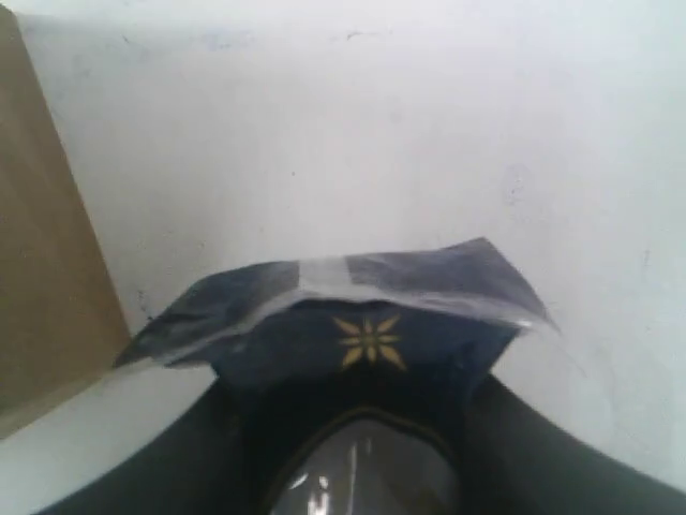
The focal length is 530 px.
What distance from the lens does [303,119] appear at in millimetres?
224

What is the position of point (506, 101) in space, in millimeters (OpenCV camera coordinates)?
(72, -58, 230)

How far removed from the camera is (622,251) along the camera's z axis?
9.01 inches

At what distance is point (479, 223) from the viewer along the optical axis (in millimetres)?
226

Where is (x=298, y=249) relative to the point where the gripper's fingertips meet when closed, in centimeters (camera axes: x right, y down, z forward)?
(-1.9, -2.8, 9.9)

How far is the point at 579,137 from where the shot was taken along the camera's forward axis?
231 millimetres

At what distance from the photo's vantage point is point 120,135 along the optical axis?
0.218 m

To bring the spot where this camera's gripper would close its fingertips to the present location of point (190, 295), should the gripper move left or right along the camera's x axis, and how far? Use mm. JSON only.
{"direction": "left", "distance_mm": 63}

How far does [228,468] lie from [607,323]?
198 millimetres

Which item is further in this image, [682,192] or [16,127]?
[682,192]

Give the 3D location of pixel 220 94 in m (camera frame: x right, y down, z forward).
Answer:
(-0.051, -0.059, 0.222)

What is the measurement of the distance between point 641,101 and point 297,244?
0.536 feet

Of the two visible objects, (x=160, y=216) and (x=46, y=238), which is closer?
(x=46, y=238)

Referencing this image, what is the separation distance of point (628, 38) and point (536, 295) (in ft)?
0.400

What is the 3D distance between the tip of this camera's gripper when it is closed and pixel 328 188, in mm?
116

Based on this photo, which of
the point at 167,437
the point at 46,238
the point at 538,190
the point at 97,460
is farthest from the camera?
the point at 538,190

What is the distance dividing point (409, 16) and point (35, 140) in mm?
159

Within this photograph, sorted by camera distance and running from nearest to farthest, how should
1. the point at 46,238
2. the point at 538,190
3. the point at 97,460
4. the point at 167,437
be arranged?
the point at 167,437, the point at 46,238, the point at 97,460, the point at 538,190

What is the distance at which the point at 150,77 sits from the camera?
0.221 meters

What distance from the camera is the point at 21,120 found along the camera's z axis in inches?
7.74

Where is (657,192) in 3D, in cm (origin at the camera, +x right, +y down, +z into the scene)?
(13.8, -1.8, 23.2)

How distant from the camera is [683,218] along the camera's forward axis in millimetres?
232

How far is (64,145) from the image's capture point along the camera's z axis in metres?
0.217

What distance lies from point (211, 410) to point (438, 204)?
15.7cm

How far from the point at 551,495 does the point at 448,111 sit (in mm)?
189

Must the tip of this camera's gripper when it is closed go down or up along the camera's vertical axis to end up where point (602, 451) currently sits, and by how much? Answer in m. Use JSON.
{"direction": "down", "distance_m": 0.056}

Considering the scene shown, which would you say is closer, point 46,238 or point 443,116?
point 46,238
